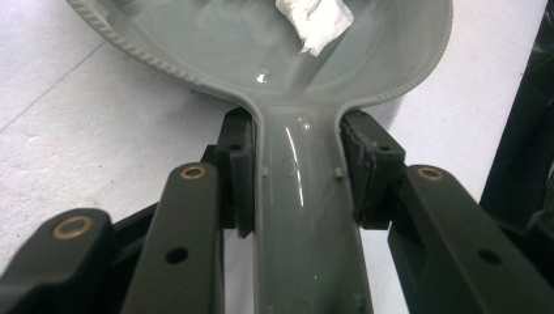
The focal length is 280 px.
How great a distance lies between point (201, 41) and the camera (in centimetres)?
13.1

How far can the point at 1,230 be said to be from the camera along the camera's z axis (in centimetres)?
9.8

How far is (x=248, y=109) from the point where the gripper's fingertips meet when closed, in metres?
0.020

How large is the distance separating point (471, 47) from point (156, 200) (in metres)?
0.211

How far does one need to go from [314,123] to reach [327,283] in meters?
0.054

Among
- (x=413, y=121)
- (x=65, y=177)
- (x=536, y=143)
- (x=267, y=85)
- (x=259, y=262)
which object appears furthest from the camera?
(x=536, y=143)

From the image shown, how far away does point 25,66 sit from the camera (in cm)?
11.3

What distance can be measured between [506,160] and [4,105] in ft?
1.320

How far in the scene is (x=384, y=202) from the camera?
8.4 centimetres

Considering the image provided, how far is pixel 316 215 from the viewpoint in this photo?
88 mm

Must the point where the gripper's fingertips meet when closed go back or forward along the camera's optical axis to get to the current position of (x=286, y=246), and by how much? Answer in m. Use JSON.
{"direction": "back", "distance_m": 0.024}

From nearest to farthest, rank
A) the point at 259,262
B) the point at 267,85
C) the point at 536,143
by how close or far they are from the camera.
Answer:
1. the point at 259,262
2. the point at 267,85
3. the point at 536,143

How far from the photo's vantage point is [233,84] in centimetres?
12.8

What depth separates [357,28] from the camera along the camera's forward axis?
158 millimetres

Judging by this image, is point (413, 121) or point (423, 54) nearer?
point (423, 54)

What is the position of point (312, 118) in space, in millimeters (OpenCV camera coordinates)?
(13, -14, 106)

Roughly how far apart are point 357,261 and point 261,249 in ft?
0.091

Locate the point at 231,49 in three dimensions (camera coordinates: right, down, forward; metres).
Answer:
(-0.022, -0.052, 0.136)

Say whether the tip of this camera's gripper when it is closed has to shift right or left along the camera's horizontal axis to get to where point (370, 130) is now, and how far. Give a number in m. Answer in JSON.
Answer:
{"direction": "right", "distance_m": 0.026}

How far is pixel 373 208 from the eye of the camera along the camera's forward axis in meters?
0.085

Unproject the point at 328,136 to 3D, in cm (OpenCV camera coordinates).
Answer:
(1.8, -0.7, 10.1)

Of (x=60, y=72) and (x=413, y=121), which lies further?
(x=413, y=121)

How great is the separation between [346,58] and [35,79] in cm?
14.0

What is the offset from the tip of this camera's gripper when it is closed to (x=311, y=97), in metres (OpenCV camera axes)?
(0.011, -0.023, 0.023)

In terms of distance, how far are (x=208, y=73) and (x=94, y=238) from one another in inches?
3.49

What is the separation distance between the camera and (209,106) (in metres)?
0.129

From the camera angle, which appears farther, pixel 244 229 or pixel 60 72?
pixel 60 72
